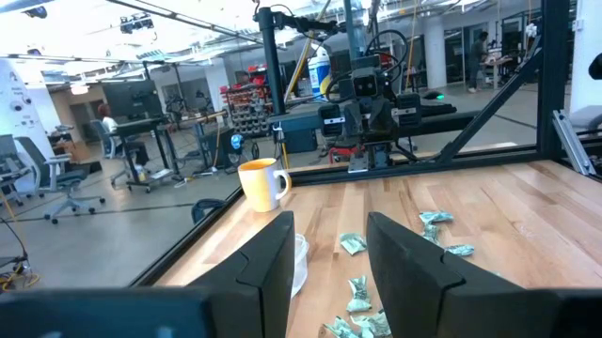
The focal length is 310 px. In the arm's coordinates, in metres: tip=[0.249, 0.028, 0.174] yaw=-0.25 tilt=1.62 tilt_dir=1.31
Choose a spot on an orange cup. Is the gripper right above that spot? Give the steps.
Orange cup: at (263, 180)
Going straight down, the gripper lands: below the image
Error right in the image: about -0.098 m
Error up in the image: about 0.396 m
Image right, in the arm's axes = (cos(yaw), sin(yaw)) = (cos(-0.25), sin(-0.25)) = (0.969, -0.247)
Image up, in the arm's axes = (-sin(yaw), cos(yaw)) = (0.247, 0.969)
Move = error right * image right + error up * image up = -0.098 * (0.969, -0.247) + 0.396 * (0.247, 0.969) = (0.003, 0.408) m
New position = tip + move = (0.249, 0.028) + (0.003, 0.408) = (0.252, 0.436) m
Length of the move = sqrt(0.003^2 + 0.408^2) = 0.408 m
Lined up (within 0.02 m)? 0.408 >= 0.02, so no
